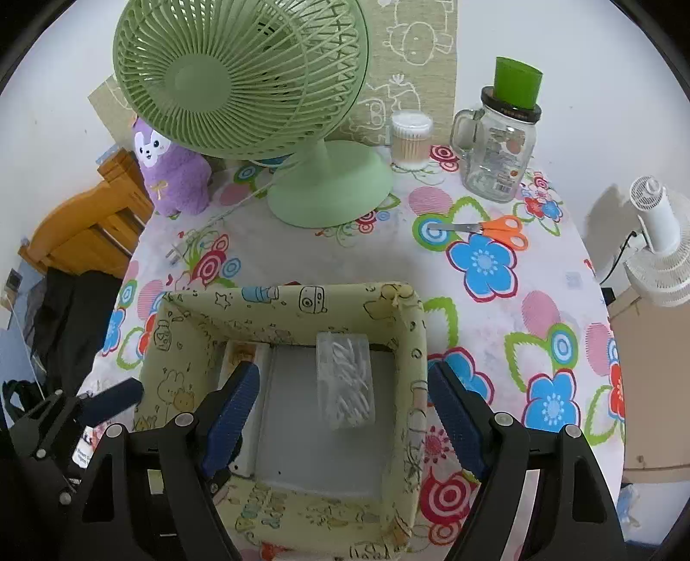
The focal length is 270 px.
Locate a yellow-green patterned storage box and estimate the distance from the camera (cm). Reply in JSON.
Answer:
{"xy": [276, 302], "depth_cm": 16.5}

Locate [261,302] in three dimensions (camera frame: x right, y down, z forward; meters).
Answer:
(-0.053, 0.005, 0.167)

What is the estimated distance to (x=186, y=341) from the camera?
0.197 m

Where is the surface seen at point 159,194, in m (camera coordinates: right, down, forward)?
(-0.290, -0.159, 0.325)

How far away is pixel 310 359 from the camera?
234 mm

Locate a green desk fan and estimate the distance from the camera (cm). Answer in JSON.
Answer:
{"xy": [276, 108], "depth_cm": 14.3}

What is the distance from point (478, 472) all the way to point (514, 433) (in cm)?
1.7

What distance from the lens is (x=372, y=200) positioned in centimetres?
31.1

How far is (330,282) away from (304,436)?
153 mm

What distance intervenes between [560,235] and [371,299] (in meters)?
0.304

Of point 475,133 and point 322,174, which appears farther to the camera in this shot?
point 322,174

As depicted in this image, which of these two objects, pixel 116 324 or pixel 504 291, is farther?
pixel 116 324

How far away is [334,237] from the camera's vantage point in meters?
0.301

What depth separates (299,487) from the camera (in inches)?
7.11

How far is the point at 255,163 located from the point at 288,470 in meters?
0.439

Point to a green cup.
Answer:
[517, 83]

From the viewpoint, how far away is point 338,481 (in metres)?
0.181

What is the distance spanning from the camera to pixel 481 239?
27.3 centimetres

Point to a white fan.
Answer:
(660, 246)

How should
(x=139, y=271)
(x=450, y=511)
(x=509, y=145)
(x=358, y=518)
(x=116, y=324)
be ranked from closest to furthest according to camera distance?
(x=358, y=518)
(x=450, y=511)
(x=509, y=145)
(x=116, y=324)
(x=139, y=271)

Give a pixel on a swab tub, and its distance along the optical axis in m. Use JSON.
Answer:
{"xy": [410, 138], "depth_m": 0.291}

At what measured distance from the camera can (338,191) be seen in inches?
12.16
